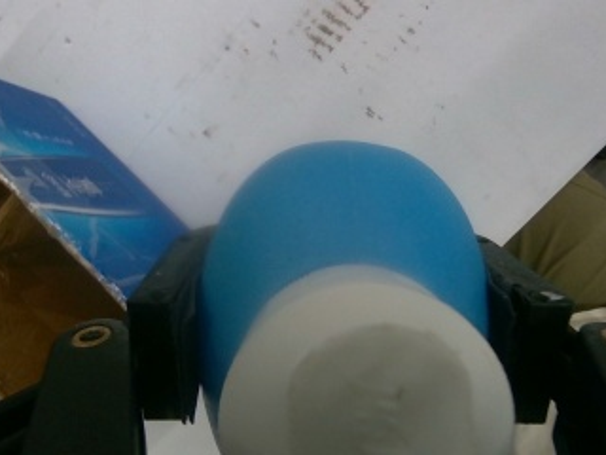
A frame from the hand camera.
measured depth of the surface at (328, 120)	0.359 meters.
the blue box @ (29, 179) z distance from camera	0.224 meters.
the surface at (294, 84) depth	0.358 meters.
